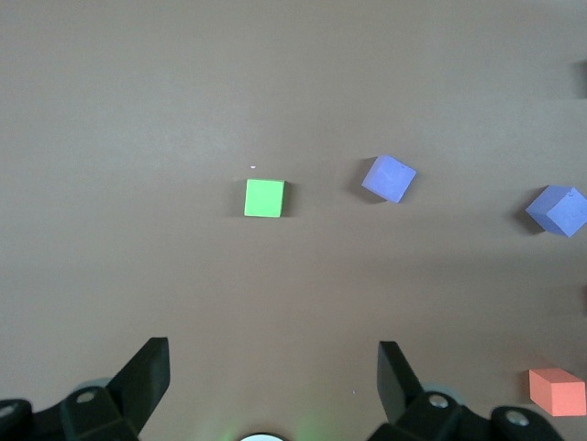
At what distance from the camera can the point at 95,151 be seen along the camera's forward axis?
639 mm

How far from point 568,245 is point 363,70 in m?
0.50

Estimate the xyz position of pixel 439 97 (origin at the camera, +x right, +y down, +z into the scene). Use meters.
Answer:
(0.252, -0.222, 0.621)

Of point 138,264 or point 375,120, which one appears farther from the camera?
point 138,264

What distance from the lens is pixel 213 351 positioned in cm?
69.3

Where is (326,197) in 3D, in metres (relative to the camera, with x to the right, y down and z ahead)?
(0.054, -0.048, 0.648)

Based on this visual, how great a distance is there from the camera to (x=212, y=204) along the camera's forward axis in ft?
2.14

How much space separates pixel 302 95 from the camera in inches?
24.50

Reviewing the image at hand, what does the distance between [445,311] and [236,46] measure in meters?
0.62

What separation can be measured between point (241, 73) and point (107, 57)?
0.24m

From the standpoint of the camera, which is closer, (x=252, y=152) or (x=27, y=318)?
(x=252, y=152)

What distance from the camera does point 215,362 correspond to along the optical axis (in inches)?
27.41

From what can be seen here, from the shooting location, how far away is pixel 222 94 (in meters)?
0.62

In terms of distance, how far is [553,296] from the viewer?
67.1cm

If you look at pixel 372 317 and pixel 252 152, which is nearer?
pixel 252 152

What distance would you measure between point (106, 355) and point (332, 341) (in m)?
0.45

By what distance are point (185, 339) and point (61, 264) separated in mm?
275

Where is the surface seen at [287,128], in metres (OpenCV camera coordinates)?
(-0.016, -0.171, 0.631)

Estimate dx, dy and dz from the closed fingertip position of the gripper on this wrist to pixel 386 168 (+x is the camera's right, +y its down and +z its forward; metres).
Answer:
(0.157, -0.153, 0.415)

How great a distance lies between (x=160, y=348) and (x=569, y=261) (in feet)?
2.52

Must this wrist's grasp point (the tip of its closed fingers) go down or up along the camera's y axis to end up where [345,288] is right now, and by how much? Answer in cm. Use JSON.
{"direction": "down", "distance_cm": 5.8}

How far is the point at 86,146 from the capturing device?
0.64 m

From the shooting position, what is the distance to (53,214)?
657mm

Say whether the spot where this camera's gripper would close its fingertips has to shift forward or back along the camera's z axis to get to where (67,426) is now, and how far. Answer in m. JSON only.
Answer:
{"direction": "back", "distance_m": 0.071}

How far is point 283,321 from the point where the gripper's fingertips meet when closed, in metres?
0.53
